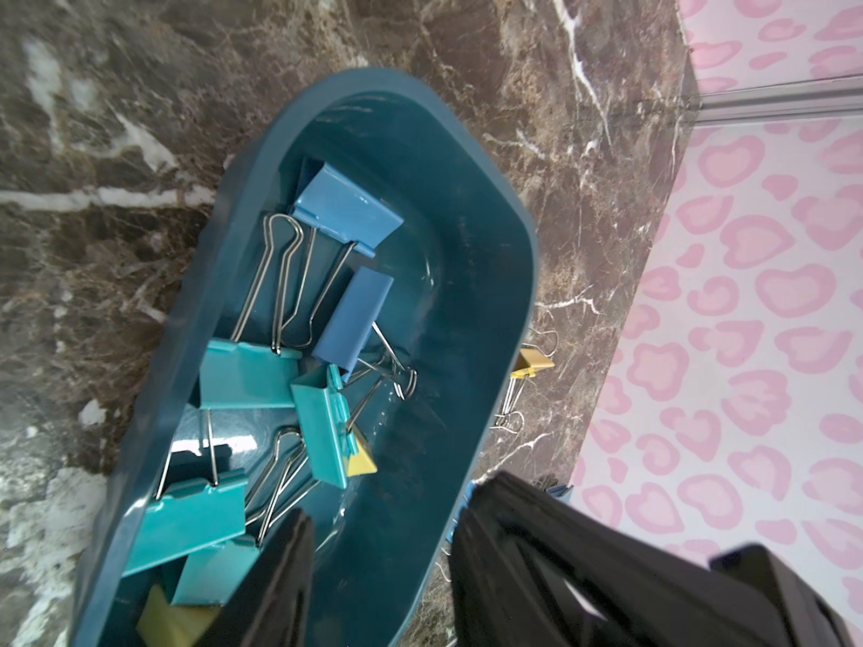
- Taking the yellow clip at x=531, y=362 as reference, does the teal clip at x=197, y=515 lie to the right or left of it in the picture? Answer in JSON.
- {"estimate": "left"}
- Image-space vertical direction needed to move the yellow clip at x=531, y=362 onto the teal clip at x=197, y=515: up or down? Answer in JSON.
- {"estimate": "down"}
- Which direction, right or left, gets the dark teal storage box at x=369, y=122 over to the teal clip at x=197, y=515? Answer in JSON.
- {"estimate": "left"}
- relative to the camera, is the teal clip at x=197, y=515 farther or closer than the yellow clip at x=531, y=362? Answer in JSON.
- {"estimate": "closer"}
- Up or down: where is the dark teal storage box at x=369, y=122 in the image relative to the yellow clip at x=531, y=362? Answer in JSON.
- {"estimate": "up"}
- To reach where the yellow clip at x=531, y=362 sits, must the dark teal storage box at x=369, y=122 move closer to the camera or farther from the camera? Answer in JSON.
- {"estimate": "farther"}
